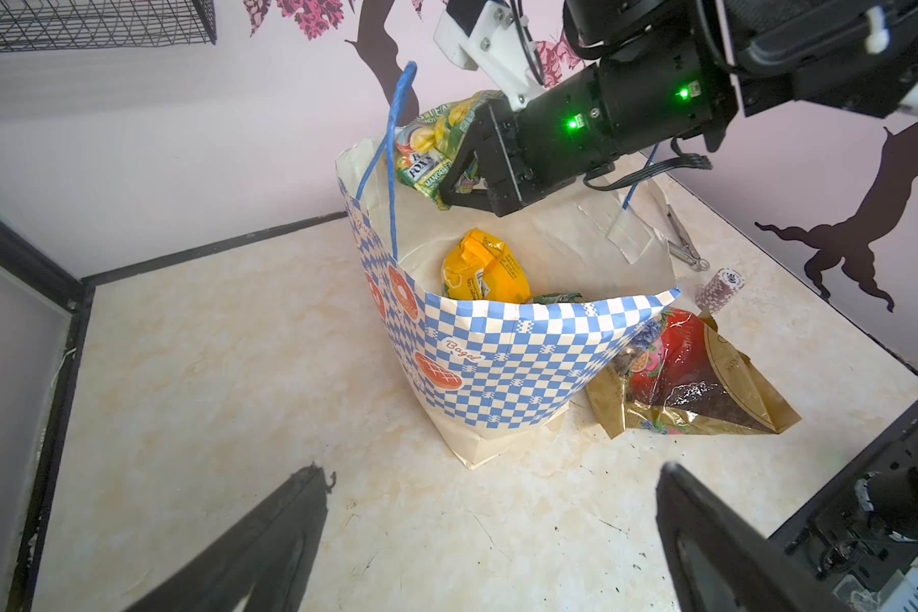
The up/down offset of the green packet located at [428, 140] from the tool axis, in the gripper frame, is 63 millimeters up.
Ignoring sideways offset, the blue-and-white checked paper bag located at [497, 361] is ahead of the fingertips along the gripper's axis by 161 millimeters.
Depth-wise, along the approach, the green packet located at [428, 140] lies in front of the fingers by 265 millimeters.
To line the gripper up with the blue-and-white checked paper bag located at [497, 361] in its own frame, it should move 10 millimeters right and 83 millimeters down.
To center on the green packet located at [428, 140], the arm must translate left.
